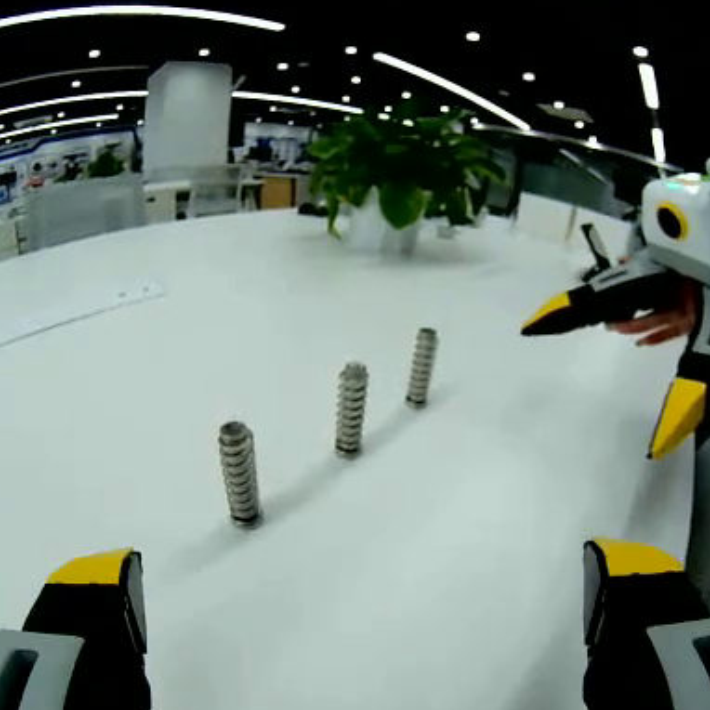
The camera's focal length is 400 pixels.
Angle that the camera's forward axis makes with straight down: 62 degrees
